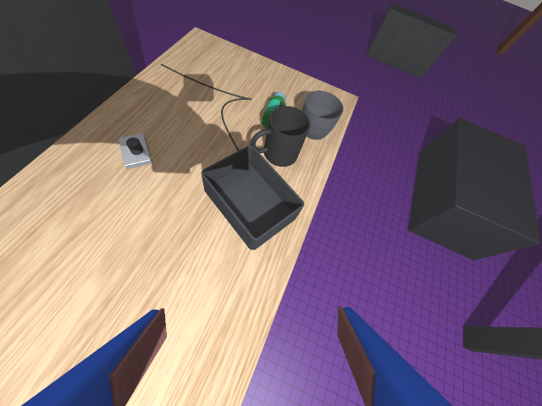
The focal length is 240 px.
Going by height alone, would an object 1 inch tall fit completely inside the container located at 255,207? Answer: Yes.
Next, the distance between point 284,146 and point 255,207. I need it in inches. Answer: 5 inches.
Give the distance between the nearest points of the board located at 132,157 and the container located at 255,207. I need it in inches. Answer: 5 inches.
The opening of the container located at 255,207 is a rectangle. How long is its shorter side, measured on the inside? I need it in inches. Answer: 4 inches.
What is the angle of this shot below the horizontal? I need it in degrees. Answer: 62 deg.
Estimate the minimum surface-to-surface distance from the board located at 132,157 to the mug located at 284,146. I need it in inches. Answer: 8 inches.
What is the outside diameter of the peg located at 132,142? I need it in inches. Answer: 1 inch.
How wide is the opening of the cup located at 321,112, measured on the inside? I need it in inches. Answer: 3 inches.
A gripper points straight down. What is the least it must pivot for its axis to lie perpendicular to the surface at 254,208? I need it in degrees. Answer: 0 deg.
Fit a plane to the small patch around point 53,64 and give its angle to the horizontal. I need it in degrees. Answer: 90 deg.
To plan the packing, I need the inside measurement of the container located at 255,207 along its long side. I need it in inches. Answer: 6 inches.
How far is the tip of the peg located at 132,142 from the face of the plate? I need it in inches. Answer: 1 inch.
